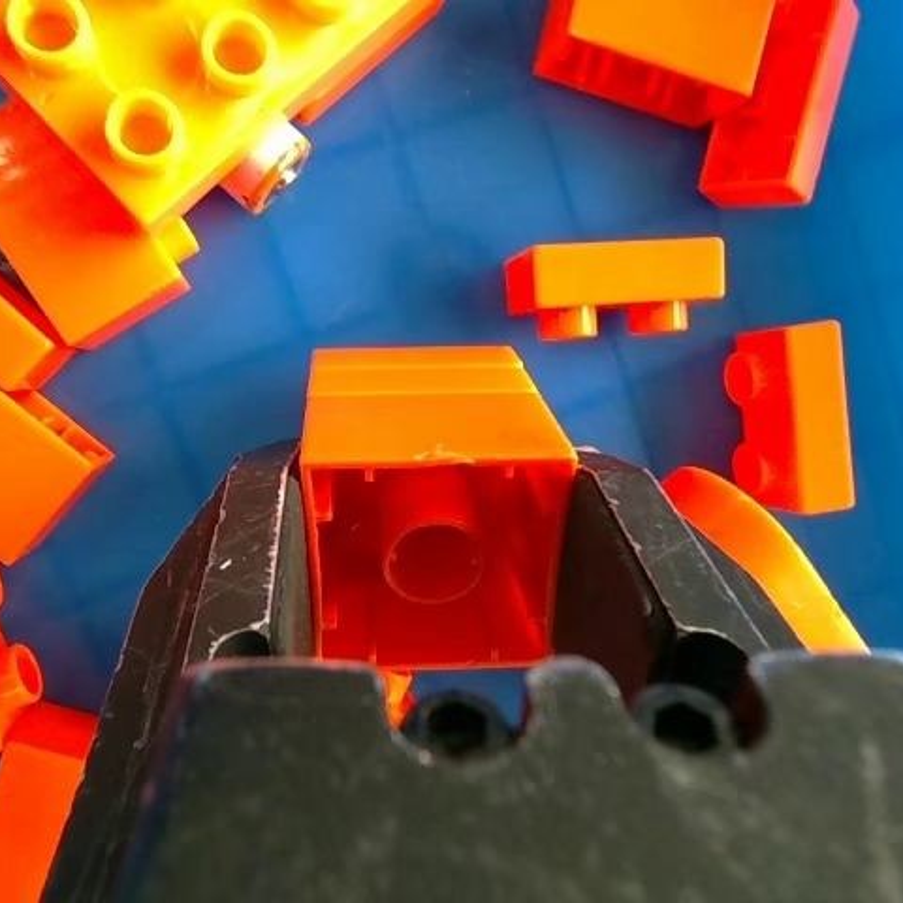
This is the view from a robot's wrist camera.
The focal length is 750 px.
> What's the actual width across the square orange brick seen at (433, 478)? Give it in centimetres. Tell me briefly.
Measured across, the square orange brick seen at (433, 478) comes to 3.2 cm.
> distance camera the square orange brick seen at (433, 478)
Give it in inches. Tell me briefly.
The distance between the lens and the square orange brick seen at (433, 478) is 3.6 in.
